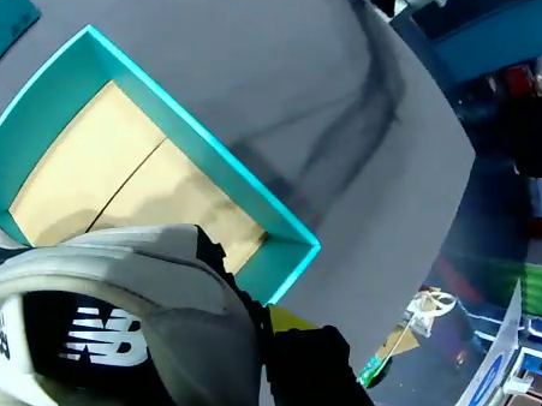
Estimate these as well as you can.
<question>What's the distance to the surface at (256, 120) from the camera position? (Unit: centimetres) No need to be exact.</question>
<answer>Roughly 39 cm</answer>
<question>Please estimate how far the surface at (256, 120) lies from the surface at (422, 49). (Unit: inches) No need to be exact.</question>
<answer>Roughly 88 in</answer>
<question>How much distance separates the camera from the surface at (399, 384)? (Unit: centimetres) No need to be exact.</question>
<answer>Roughly 151 cm</answer>
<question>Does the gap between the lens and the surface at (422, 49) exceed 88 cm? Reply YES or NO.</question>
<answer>YES</answer>
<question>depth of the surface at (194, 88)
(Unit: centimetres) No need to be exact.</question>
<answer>Roughly 36 cm</answer>
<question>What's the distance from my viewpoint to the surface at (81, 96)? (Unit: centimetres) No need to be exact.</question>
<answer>Roughly 27 cm</answer>
